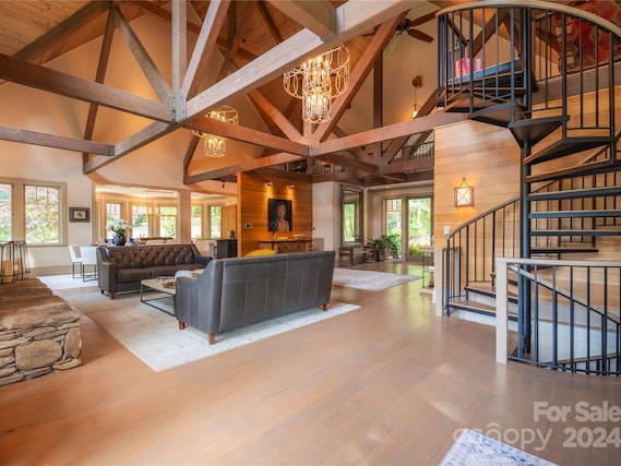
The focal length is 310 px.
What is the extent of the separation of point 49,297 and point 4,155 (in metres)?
6.34

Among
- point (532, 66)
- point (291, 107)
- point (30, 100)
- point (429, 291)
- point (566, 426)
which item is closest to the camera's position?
point (566, 426)

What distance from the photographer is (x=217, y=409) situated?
1.94m

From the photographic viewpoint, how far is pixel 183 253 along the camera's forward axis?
243 inches

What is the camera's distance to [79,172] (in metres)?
7.89

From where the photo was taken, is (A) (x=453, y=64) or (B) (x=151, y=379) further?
(A) (x=453, y=64)

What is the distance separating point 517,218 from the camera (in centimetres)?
424

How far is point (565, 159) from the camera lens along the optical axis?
3947 mm

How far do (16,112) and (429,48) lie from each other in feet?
34.6

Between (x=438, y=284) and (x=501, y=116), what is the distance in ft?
7.21

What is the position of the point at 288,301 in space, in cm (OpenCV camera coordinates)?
(-27, 83, 372)

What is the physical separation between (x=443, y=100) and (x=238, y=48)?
7276 millimetres

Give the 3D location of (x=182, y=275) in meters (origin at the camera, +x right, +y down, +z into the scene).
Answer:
(-1.50, 0.50, 3.54)

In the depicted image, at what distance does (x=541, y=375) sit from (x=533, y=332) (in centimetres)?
108

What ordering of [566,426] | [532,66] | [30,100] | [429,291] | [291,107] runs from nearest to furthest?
1. [566,426]
2. [532,66]
3. [429,291]
4. [30,100]
5. [291,107]

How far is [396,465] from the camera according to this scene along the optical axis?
1.52 m

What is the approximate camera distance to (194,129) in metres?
4.78

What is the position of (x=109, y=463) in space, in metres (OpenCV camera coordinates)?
(-0.99, 1.13, 1.47)

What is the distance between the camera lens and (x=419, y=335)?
338 cm

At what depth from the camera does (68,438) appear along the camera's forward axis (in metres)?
1.64

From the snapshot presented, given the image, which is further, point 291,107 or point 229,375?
point 291,107

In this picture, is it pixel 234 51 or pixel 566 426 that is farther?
pixel 234 51

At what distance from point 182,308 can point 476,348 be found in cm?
302
